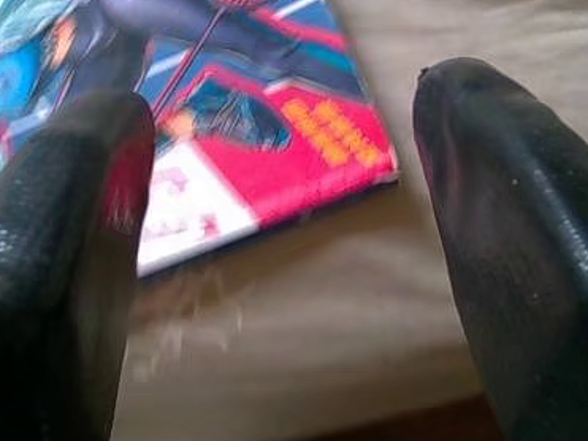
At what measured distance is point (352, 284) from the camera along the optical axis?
0.22 metres

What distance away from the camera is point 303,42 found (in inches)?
9.23

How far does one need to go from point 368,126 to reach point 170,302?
0.10m

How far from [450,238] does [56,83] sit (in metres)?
0.20

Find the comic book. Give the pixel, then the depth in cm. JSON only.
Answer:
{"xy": [73, 67], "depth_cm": 24.6}

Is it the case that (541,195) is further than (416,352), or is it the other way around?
(416,352)

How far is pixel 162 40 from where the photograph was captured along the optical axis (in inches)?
9.58

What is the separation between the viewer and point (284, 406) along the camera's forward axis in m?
0.24

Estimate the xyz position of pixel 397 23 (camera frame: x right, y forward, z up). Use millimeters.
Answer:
(39, 235, 75)

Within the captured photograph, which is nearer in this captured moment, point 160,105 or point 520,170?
point 520,170

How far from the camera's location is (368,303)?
0.738ft

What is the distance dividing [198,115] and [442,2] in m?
0.10

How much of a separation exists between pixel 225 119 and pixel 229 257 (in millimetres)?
51

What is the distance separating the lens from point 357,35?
0.24 metres

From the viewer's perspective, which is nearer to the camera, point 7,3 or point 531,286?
point 531,286

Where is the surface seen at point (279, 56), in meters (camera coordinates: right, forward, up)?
(-0.006, 0.235, 0.062)

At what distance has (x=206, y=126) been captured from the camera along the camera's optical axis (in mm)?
233

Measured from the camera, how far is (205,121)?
9.19 inches
